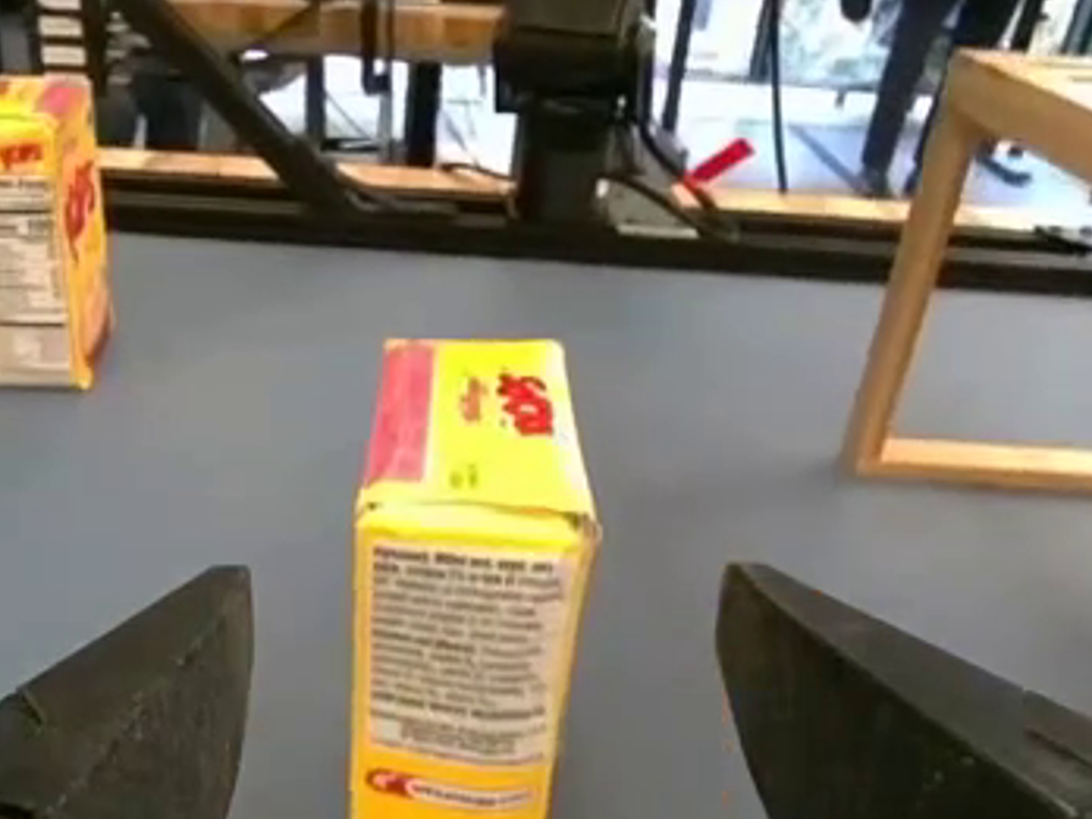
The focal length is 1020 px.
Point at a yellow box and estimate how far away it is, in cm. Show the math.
Pixel: (478, 531)
Edges: (356, 644), (572, 649)
Span in the image = √((572 - 356)² + (649 - 644)²) = 216 px
Real span ≈ 4.0 cm
Depth = focal length × real span / span in the image = 1020 × 4.0 / 216 = 18.9 cm
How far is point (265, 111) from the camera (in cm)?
61.1
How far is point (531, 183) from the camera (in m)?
0.619
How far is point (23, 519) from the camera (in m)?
0.378
